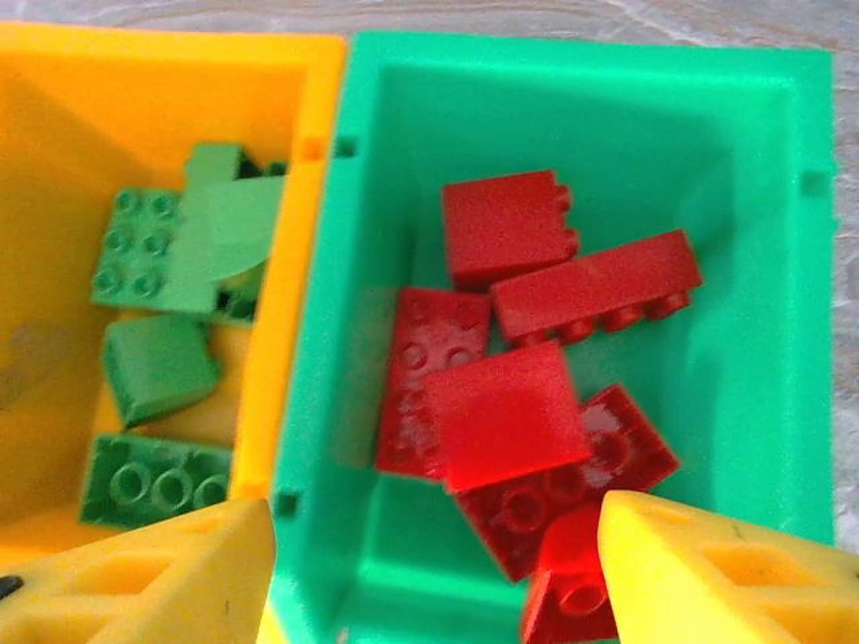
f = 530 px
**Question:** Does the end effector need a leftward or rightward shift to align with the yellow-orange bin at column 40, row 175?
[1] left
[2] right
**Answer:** 1

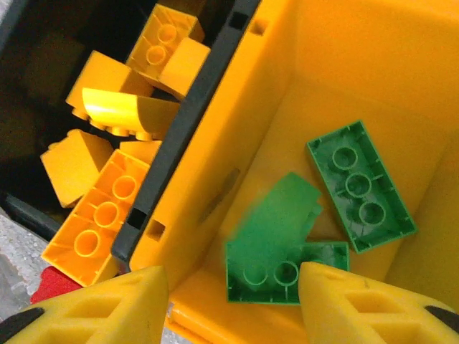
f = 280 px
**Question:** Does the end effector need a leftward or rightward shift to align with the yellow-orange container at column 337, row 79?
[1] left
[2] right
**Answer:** 2

